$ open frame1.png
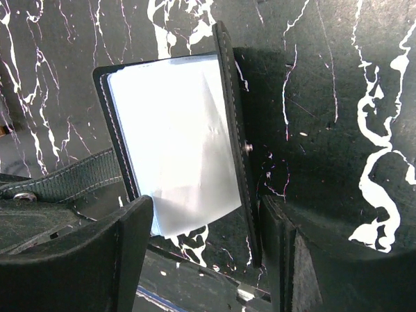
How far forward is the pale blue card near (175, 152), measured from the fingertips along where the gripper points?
1.7 centimetres

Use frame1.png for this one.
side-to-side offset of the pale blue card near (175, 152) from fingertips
left: 1.6 centimetres

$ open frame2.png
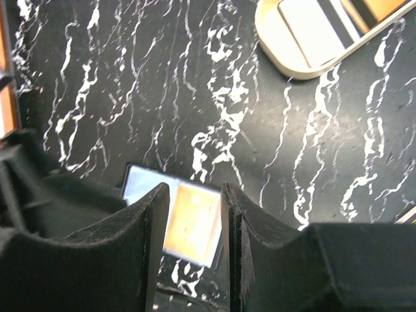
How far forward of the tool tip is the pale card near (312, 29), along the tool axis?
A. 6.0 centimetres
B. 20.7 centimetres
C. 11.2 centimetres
B

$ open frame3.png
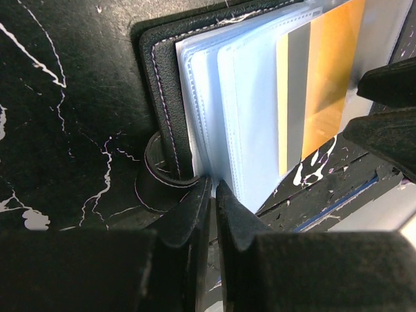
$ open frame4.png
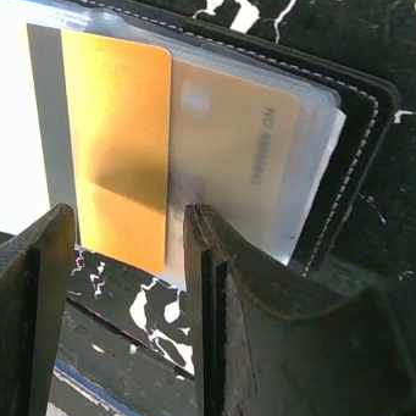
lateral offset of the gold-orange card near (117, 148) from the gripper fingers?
left: 0.3 centimetres

